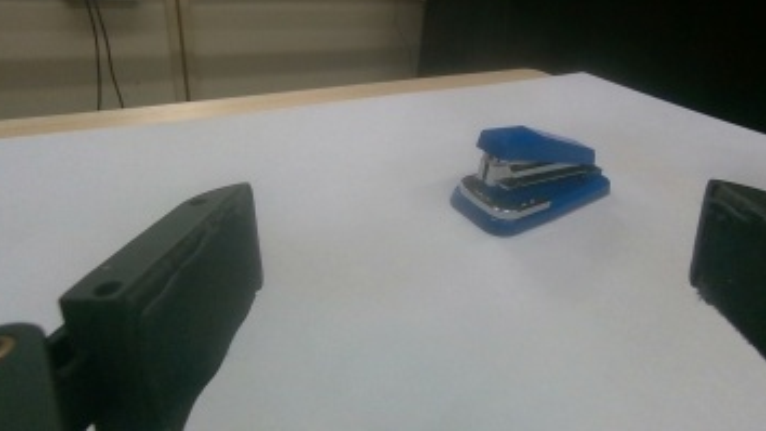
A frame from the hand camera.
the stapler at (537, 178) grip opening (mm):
69
